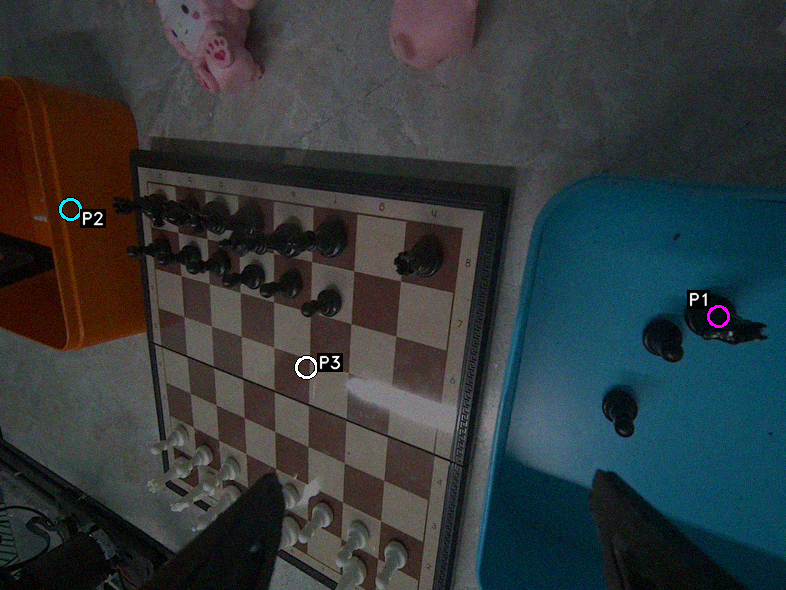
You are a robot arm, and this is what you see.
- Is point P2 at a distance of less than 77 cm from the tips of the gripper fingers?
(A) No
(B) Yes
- B
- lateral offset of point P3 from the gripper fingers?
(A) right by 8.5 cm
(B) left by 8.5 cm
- B
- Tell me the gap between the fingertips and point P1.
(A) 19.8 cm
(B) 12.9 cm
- B
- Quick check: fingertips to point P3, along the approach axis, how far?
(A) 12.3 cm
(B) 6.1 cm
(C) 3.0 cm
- A
